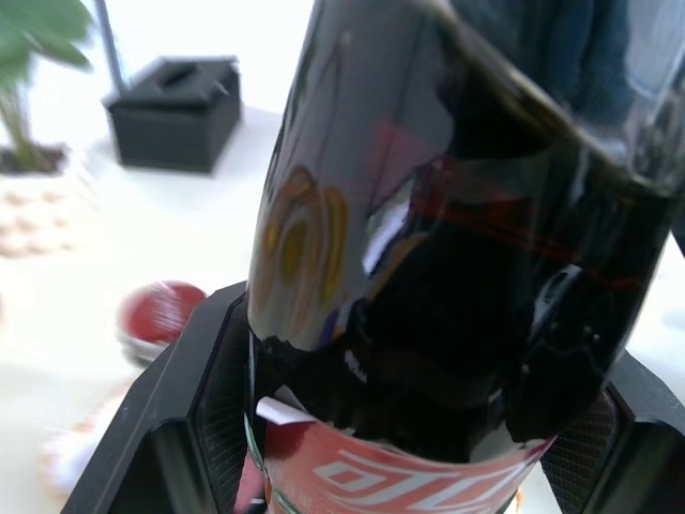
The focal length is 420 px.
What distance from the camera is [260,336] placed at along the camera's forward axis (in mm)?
64

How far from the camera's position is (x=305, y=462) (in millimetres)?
63

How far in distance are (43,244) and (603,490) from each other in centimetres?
47.4

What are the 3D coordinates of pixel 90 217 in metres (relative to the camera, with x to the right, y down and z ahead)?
(-0.252, -0.041, 0.420)

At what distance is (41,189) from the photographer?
1.228 feet

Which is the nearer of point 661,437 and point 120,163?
point 661,437

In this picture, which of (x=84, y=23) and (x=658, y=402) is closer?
(x=658, y=402)

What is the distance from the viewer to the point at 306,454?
2.43 inches

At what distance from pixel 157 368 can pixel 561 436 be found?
67 mm

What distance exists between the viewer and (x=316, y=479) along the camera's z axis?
6.3 centimetres

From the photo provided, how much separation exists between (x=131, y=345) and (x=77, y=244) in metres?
0.35

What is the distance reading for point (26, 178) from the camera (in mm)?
370

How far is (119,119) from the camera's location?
0.51 meters

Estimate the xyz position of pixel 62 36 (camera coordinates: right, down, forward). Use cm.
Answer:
(-22.5, -17.9, 33.7)

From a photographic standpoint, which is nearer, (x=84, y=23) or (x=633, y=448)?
(x=633, y=448)

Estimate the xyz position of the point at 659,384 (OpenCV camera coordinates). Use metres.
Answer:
(0.048, 0.019, 0.063)

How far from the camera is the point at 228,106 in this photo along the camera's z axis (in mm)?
619

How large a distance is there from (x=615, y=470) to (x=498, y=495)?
0.02 meters

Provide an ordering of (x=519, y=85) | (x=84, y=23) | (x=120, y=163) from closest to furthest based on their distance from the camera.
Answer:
1. (x=519, y=85)
2. (x=84, y=23)
3. (x=120, y=163)

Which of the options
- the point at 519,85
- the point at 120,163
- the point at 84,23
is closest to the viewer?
the point at 519,85

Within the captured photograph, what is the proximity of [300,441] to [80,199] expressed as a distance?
42.8 centimetres

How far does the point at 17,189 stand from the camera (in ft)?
1.21

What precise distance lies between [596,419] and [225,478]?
5.9cm
